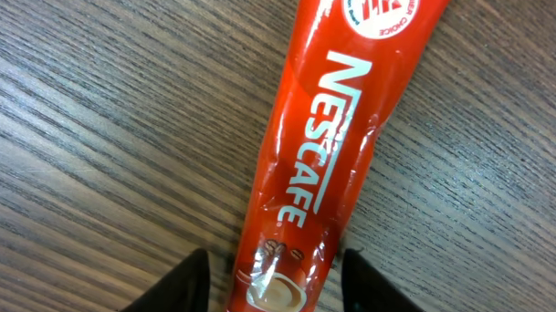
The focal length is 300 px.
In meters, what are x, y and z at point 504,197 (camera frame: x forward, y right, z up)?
(0.092, 0.070, -0.013)

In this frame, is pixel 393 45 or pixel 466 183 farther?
pixel 466 183

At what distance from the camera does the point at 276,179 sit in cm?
7.9

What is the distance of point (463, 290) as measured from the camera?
106 millimetres

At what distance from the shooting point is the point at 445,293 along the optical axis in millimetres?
106

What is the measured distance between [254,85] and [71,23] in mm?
48

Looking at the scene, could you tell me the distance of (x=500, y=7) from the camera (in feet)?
0.24

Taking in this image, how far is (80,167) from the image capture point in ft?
0.29

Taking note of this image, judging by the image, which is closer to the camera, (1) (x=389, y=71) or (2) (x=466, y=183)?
(1) (x=389, y=71)

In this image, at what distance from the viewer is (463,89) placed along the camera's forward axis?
0.260 ft

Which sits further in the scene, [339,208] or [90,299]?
[90,299]

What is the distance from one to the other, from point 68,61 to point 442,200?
11.4cm

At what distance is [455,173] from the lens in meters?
0.09

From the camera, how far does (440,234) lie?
0.10 m

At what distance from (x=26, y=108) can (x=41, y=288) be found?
0.07 metres

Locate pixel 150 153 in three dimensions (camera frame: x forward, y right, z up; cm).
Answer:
(8.6, -3.7, 0.1)

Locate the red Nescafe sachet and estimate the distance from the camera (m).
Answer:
(319, 164), 0.076 m

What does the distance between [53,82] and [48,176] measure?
0.03 metres
